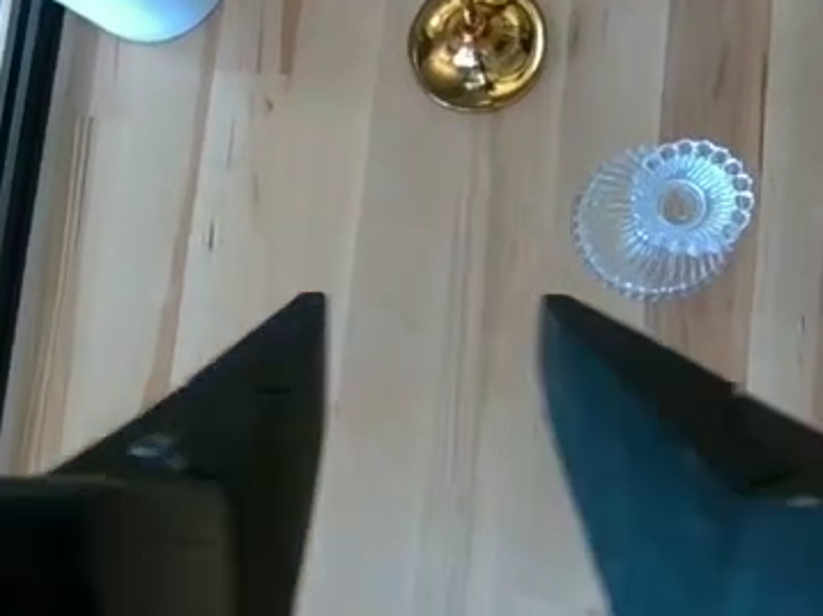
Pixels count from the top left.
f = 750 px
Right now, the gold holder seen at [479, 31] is 26.5 centimeters from the gripper tips.
